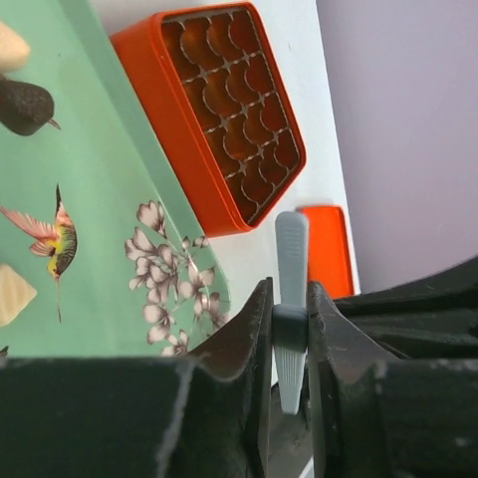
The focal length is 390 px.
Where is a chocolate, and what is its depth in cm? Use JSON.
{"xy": [23, 105], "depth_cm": 21.7}
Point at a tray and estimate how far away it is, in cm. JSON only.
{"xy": [142, 293], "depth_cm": 29.6}
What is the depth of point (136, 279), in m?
0.293
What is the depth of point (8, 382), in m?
0.033
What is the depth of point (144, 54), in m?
0.274
